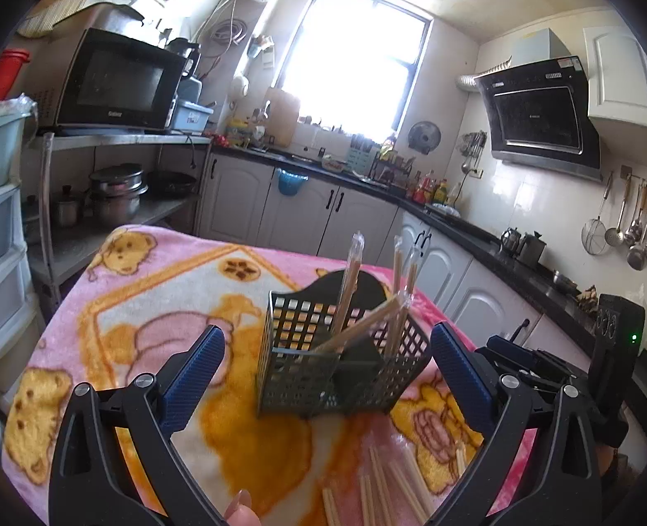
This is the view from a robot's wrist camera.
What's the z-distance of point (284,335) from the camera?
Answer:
293 mm
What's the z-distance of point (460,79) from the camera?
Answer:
1602 mm
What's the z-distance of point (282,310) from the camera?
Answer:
267 mm
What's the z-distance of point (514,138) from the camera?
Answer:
1095 mm
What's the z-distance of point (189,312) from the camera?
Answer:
341 mm
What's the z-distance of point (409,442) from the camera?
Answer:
248 mm
